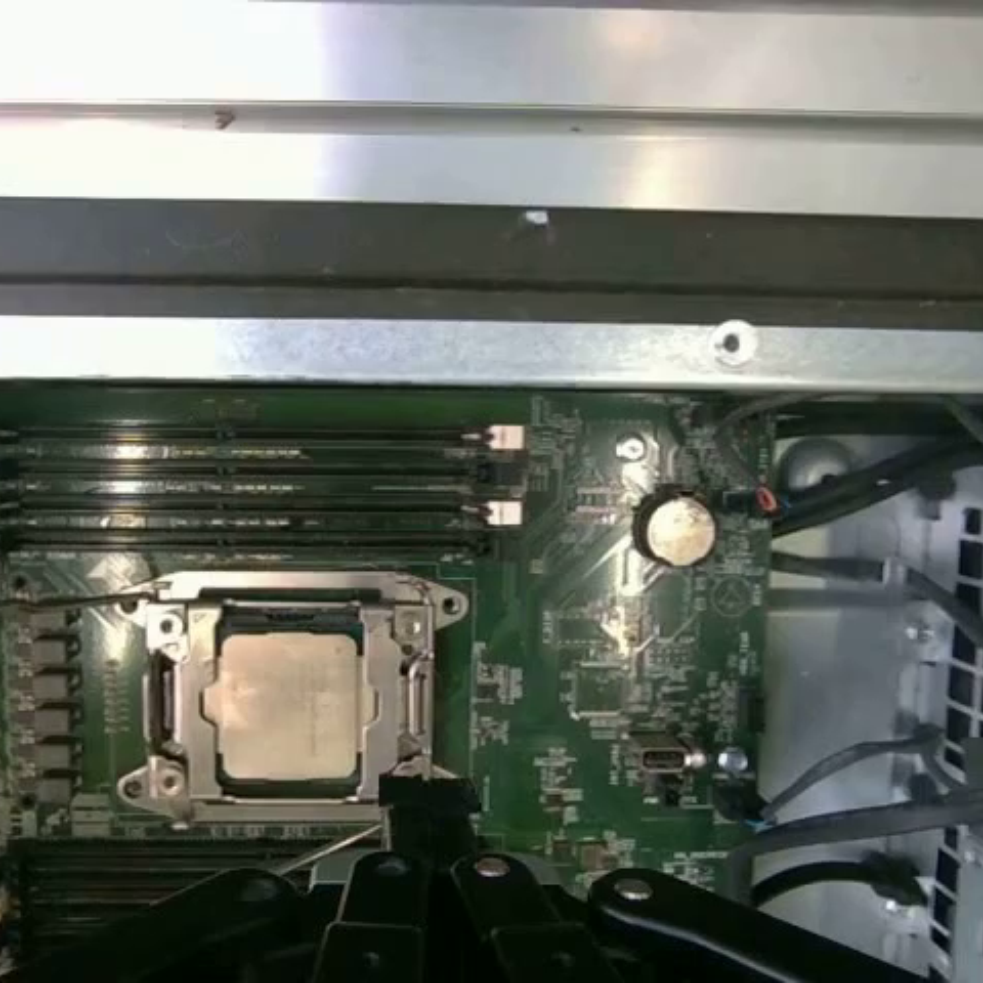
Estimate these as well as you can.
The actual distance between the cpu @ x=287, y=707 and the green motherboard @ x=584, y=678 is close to 9.0 cm.
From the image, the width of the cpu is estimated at 4.5 cm.
